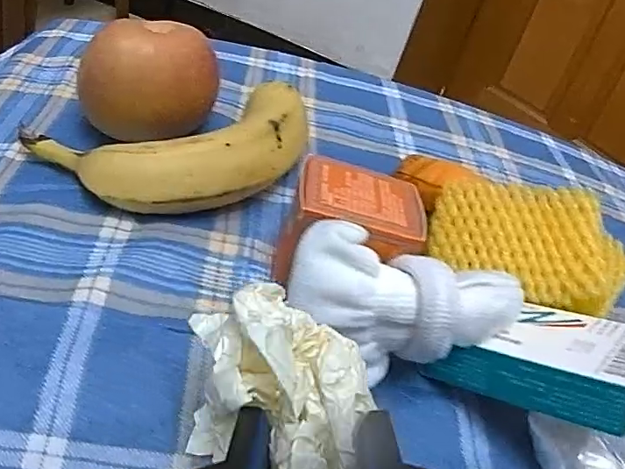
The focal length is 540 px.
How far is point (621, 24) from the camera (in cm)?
120.8
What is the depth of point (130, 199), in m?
0.212
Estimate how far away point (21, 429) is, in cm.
14.7
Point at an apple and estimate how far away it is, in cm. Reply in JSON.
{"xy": [148, 81], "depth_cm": 22.4}
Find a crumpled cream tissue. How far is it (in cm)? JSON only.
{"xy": [301, 401], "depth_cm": 11.3}
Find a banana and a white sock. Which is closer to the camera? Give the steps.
Banana: pixel (188, 159), depth ≈ 21.4 cm
White sock: pixel (398, 295), depth ≈ 16.4 cm
Depths: 16.4 < 21.4
Answer: white sock
